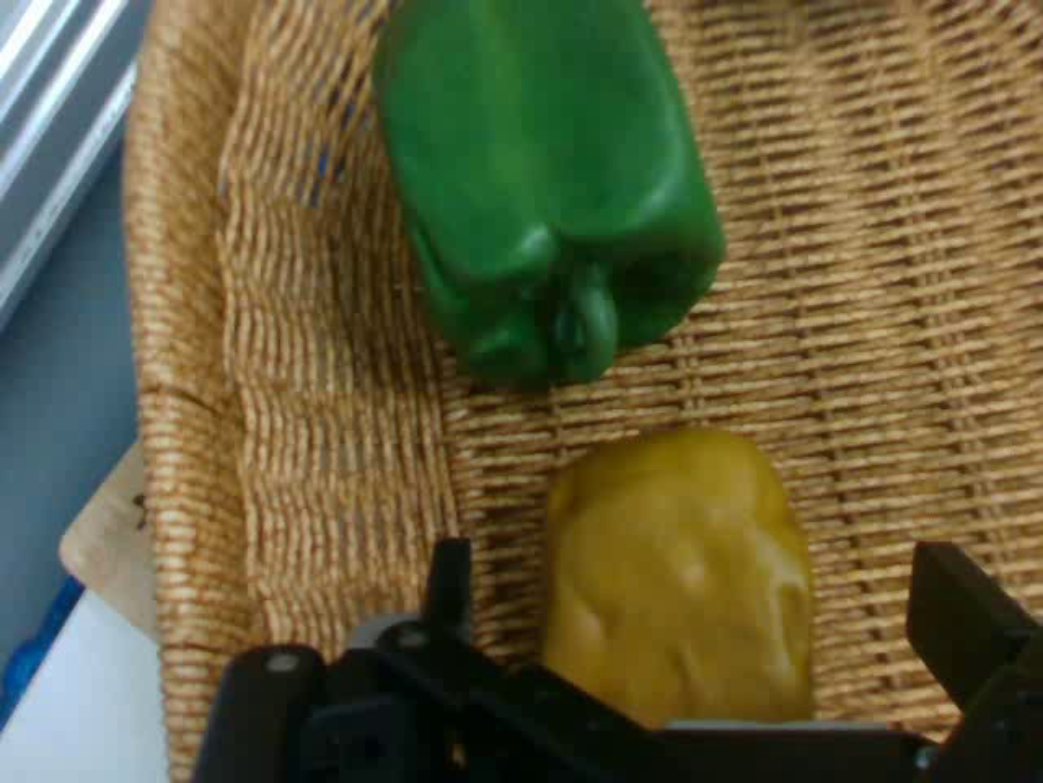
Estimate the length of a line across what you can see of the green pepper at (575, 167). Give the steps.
Actual size ≈ 5.8 cm
Opposite edges: (402, 217), (692, 134)
Apparent size = √((692 - 402)² + (217 - 134)²) = 302 px
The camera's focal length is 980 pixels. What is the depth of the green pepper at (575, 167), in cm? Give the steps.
Depth = focal length × actual size / apparent size = 980 × 5.8 / 302 = 18.8 cm
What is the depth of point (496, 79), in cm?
19.6
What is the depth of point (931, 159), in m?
0.248
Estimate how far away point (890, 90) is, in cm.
25.1
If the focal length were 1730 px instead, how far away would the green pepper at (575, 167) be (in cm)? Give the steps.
Depth = focal length × actual size / apparent size = 1730 × 5.8 / 302 = 33.2 cm
